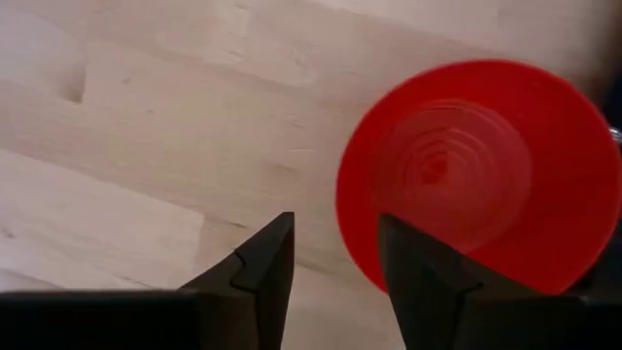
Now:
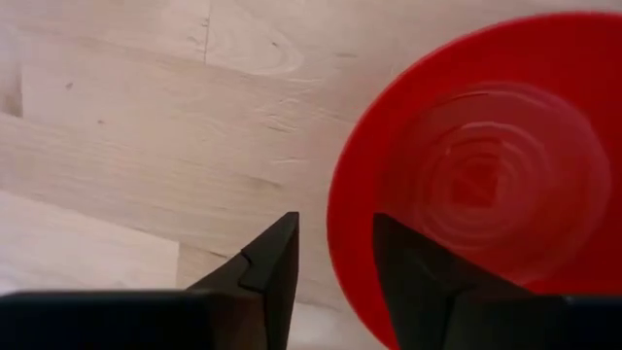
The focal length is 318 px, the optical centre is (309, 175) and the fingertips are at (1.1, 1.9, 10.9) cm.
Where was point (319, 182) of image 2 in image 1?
[325, 168]
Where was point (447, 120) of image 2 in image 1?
[421, 124]
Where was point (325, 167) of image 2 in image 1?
[330, 156]
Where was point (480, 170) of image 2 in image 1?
[443, 163]
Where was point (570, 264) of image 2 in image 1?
[502, 234]
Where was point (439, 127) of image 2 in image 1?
[417, 130]
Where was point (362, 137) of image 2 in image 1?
[360, 133]
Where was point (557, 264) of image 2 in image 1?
[494, 234]
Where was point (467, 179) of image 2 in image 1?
[434, 169]
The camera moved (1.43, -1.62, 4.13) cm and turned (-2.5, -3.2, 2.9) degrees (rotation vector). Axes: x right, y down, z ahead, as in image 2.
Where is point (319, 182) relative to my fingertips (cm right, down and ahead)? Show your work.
Same point in image 1: (325, 168)
Lens distortion: small
Without the rotation = (325, 168) rotated by (2.5, 3.2, -2.9) degrees = (342, 153)
Shift in y = 153 - 182 = -29 px
Pixels from centre = 153 - 175 = -22 px
Depth = (focal length · move down - pixels from centre · move ahead) / shift = (318 · (-1.62) - (-22) · 4.13) / (-29) = (-515.16 - (-90.86)) / (-29) = -424.3 / (-29) = 14.6 cm
Right of the camera = (x - centre x) · depth / focal length = (319 - 309) · 14.6 / 318 = 0.5 cm
Down from the camera = (y - centre y) · depth / focal length = (182 - 175) · 14.6 / 318 = 0.3 cm
From the fingertips = (right, down, depth) - fingertips = (0.5, 0.3, 14.6) - (1.1, 1.9, 10.9) = (-0.6, -1.6, 3.7) cm
Between the fingers? no
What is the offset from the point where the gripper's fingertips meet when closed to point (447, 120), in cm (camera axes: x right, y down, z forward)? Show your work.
Same point in image 1: (421, 124)
Lens distortion: small
Without the rotation = (421, 124) rotated by (2.5, 3.2, -2.9) degrees = (439, 102)
Shift in y = 102 - 120 = -18 px
Pixels from centre = 102 - 175 = -73 px
Depth = (focal length · move down - pixels from centre · move ahead) / shift = (318 · (-1.62) - (-73) · 4.13) / (-18) = (-515.16 - (-301.49)) / (-18) = -213.67 / (-18) = 11.9 cm
Right of the camera = (x - centre x) · depth / focal length = (447 - 309) · 11.9 / 318 = 5.2 cm
Down from the camera = (y - centre y) · depth / focal length = (120 - 175) · 11.9 / 318 = -2.1 cm
From the fingertips = (right, down, depth) - fingertips = (5.2, -2.1, 11.9) - (1.1, 1.9, 10.9) = (4.1, -4.0, 1.0) cm
Between the fingers? no
